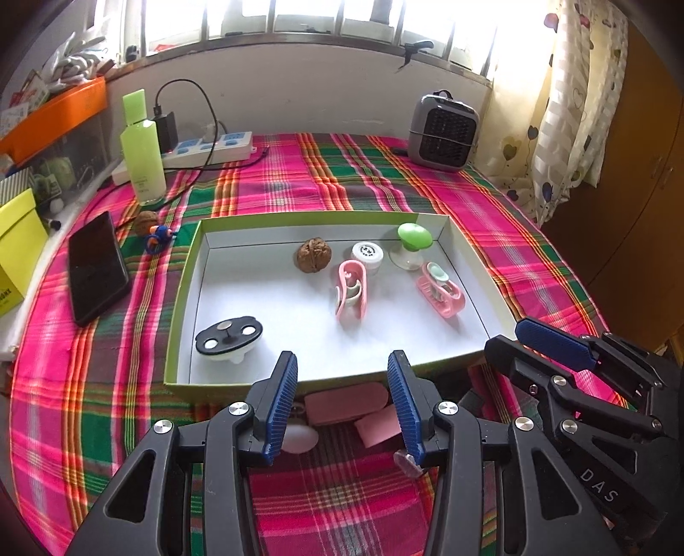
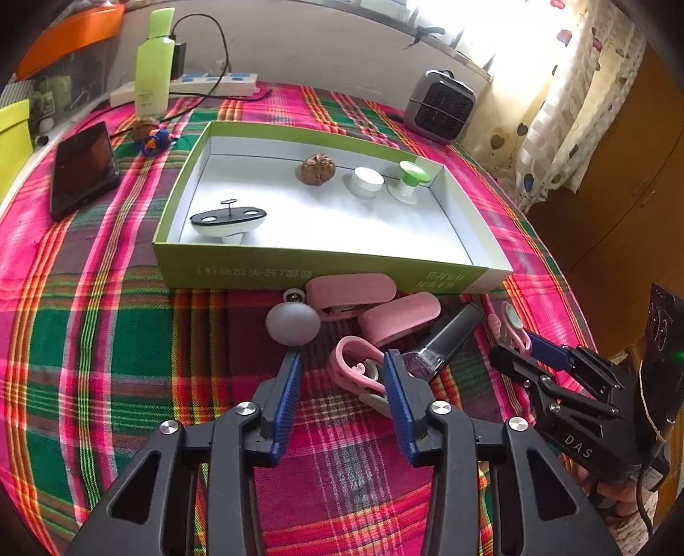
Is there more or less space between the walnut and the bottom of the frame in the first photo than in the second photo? less
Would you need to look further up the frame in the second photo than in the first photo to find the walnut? yes
